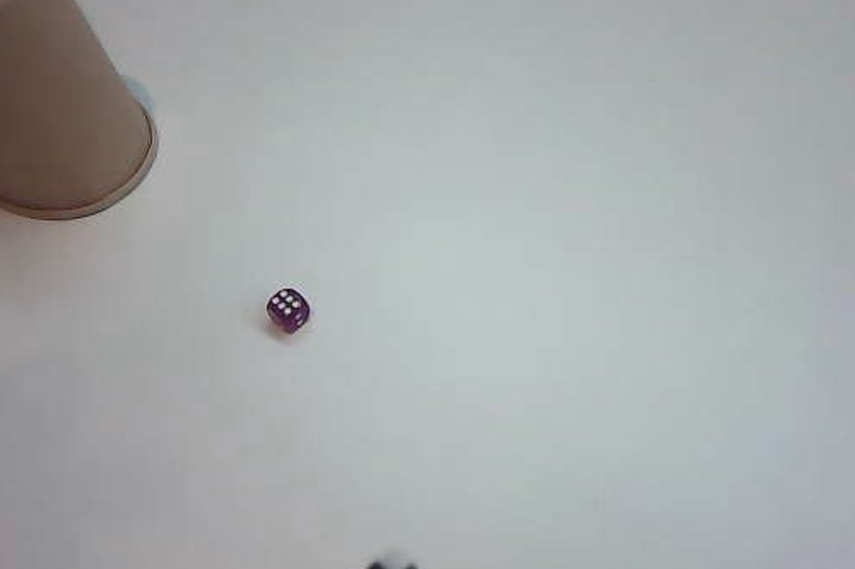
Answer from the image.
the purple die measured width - 1.7 centimetres
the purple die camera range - 29.0 centimetres
